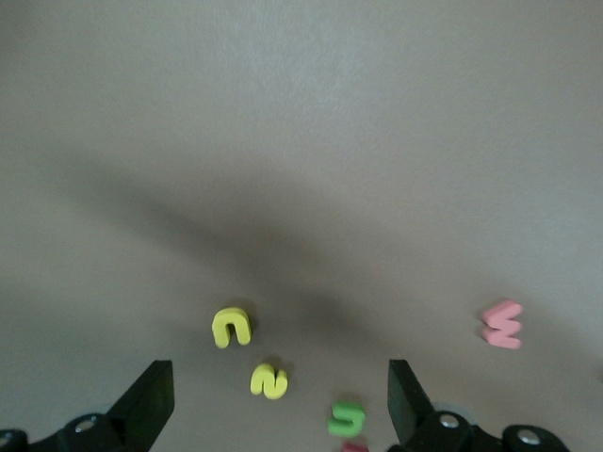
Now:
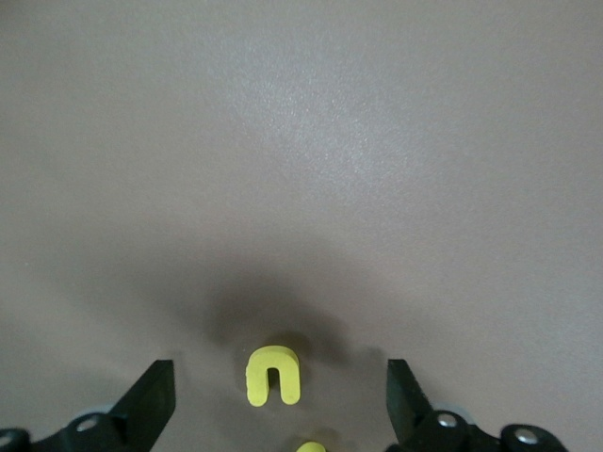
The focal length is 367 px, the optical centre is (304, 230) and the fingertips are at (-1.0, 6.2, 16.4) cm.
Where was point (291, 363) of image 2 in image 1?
[242, 320]
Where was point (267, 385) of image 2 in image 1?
[227, 334]
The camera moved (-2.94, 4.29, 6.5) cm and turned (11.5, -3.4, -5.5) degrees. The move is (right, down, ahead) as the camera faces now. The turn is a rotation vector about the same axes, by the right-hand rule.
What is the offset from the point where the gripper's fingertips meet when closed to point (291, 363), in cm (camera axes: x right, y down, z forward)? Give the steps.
Same point in image 1: (242, 320)
Lens distortion: small
With the camera's turn undone = (242, 320) rotated by (-11.5, 3.4, 5.5) degrees = (248, 396)
Parallax in x = 248 − 291 = -43 px
Pixels from centre = 248 − 304 = -56 px
Depth = (focal length × move right − pixels from centre × move ahead) / parallax = (367 × (-2.94) − (-56) × 6.5) / (-43) = (-1078.98 − (-364)) / (-43) = -714.98 / (-43) = 16.6 cm
Right of the camera = (x − centre x) × depth / focal length = (291 − 304) × 16.6 / 367 = -0.6 cm
Down from the camera = (y − centre y) × depth / focal length = (363 − 230) × 16.6 / 367 = 6.0 cm
From the fingertips = (right, down, depth) − fingertips = (-0.6, 6.0, 16.6) − (-1.0, 6.2, 16.4) = (0.4, -0.2, 0.2) cm
Is that point where the fingertips would close? yes
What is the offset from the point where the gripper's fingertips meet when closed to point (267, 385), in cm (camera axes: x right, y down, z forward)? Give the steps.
Same point in image 1: (227, 334)
Lens distortion: small
With the camera's turn undone = (227, 334) rotated by (-11.5, 3.4, 5.5) degrees = (230, 410)
Parallax in x = 230 − 267 = -37 px
Pixels from centre = 230 − 304 = -74 px
Depth = (focal length × move right − pixels from centre × move ahead) / parallax = (367 × (-2.94) − (-74) × 6.5) / (-37) = (-1078.98 − (-481)) / (-37) = -597.98 / (-37) = 16.2 cm
Right of the camera = (x − centre x) × depth / focal length = (267 − 304) × 16.2 / 367 = -1.6 cm
Down from the camera = (y − centre y) × depth / focal length = (385 − 230) × 16.2 / 367 = 6.8 cm
From the fingertips = (right, down, depth) − fingertips = (-1.6, 6.8, 16.2) − (-1.0, 6.2, 16.4) = (-0.6, 0.6, -0.2) cm
Is that point where the fingertips would close? yes
